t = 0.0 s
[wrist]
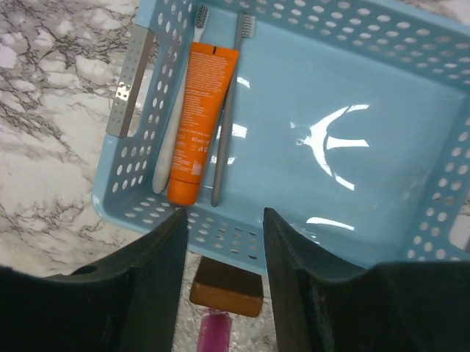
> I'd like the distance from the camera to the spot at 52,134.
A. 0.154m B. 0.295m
B.
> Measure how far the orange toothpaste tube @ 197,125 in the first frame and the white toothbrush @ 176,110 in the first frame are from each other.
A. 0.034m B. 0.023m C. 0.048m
A.
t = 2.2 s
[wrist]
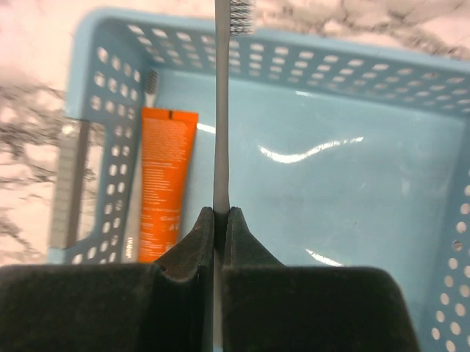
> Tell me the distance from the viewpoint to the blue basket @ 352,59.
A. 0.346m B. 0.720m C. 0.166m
C.
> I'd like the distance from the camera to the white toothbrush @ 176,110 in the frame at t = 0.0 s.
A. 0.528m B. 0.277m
B.
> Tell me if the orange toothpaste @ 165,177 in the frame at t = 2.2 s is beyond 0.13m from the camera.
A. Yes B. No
A.
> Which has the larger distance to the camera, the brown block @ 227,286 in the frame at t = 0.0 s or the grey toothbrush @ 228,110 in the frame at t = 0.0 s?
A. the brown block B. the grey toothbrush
B.
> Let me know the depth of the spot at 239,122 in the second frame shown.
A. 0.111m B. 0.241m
B.
